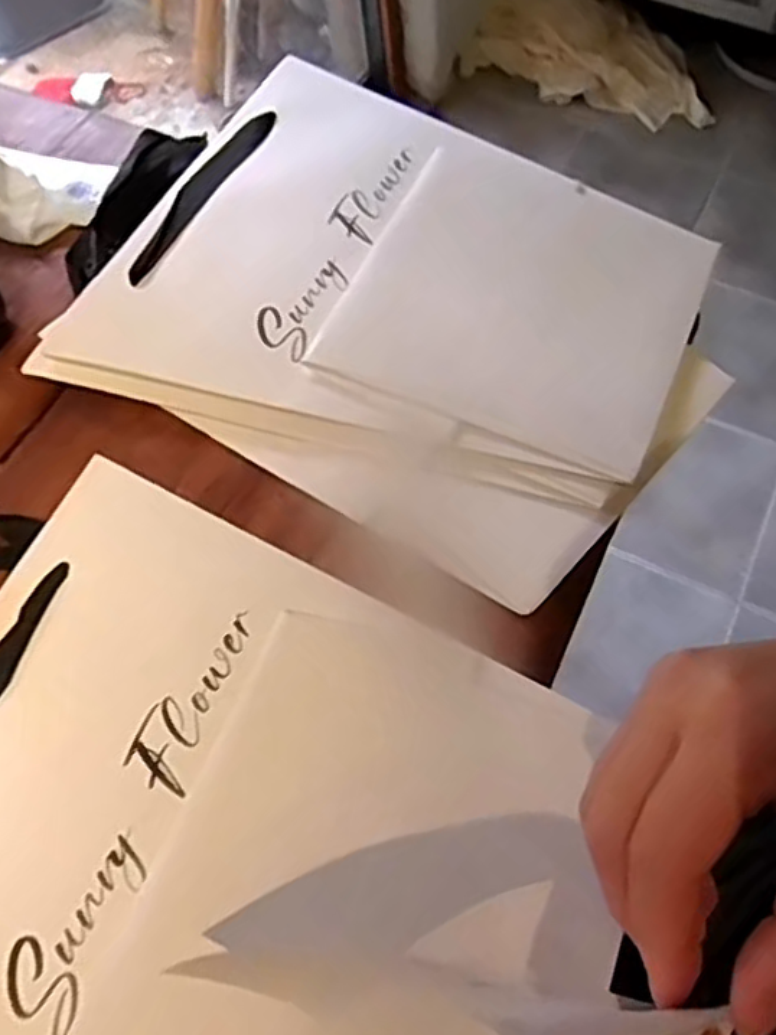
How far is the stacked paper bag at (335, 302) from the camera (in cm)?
50.2
